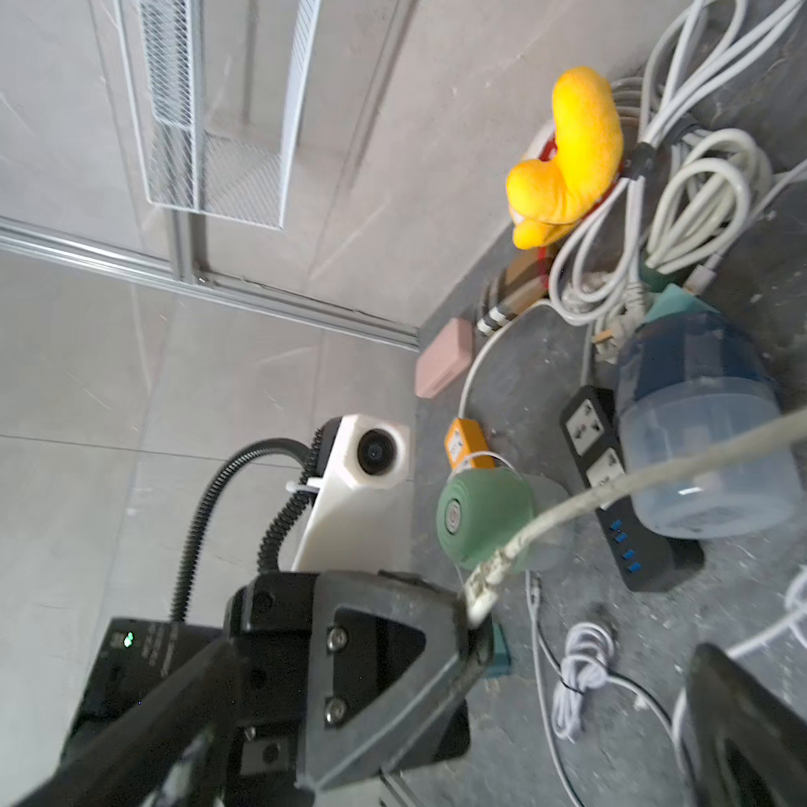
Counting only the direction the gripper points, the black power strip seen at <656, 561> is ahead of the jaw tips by 16.9 cm.
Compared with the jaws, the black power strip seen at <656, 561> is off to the right.
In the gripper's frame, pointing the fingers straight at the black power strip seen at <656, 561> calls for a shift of 12.5 cm to the right and 13.8 cm down.
